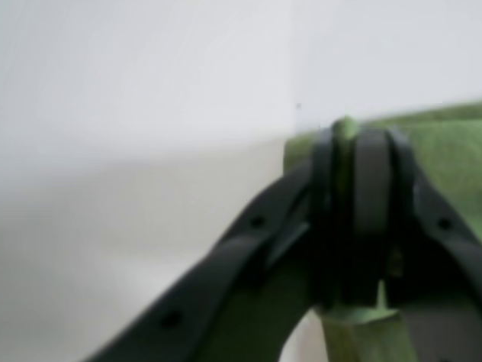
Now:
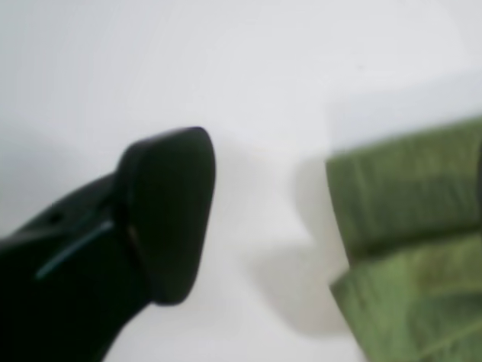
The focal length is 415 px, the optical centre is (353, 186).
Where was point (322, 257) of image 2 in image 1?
hidden
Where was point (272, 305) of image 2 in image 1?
hidden
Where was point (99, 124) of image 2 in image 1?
[8, 146]
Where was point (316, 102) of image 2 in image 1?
[250, 135]
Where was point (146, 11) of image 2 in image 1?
[76, 30]
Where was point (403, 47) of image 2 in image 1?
[342, 85]
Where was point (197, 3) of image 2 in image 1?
[132, 27]
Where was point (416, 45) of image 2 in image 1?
[355, 84]
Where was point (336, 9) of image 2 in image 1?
[277, 43]
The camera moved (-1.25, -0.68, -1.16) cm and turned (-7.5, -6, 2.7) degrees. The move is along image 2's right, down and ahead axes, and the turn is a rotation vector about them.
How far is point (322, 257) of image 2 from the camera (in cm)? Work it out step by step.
Same point in image 1: hidden, so can't triangulate
Estimated depth ~ 22.6 cm
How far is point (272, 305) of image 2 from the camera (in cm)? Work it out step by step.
Same point in image 1: hidden, so can't triangulate
Estimated depth ~ 23.6 cm
